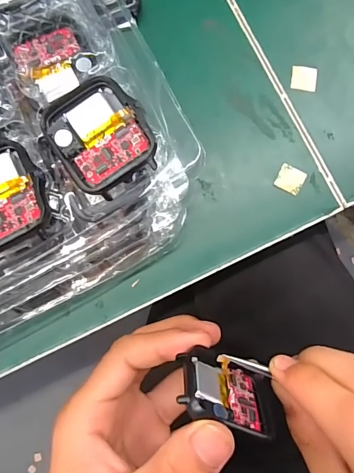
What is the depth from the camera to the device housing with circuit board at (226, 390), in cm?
17.5
